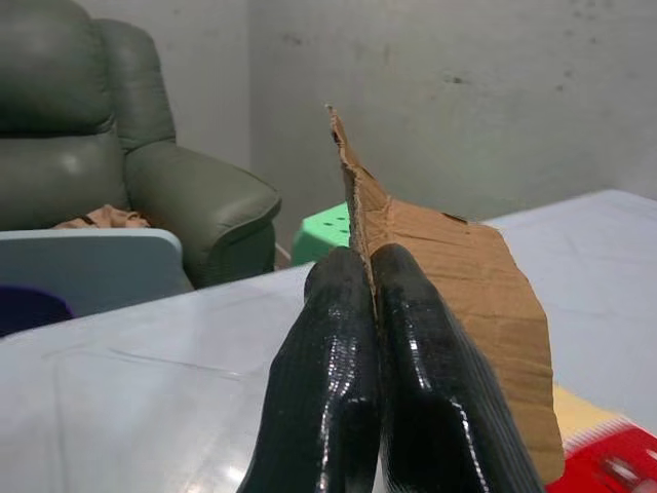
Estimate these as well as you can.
Looking through the camera, the surface at x=448, y=290 is about 0.133 meters away.
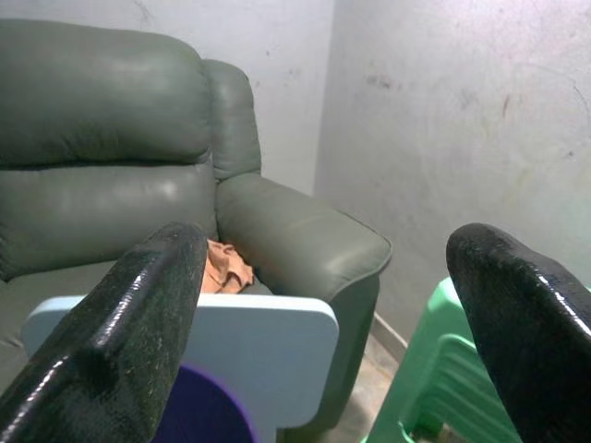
Looking through the camera, the surface at x=384, y=423 is about 0.715 meters away.
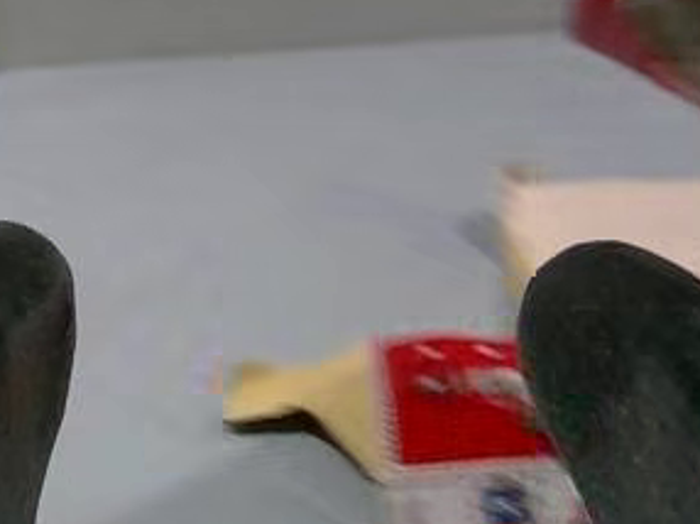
Looking through the camera, the surface at x=498, y=263 is about 0.476 meters away.
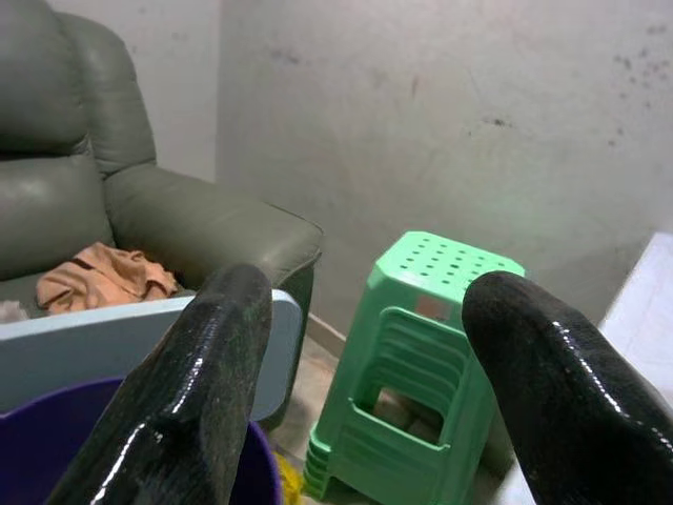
Looking through the camera, the surface at x=312, y=237 is about 0.871 meters away.
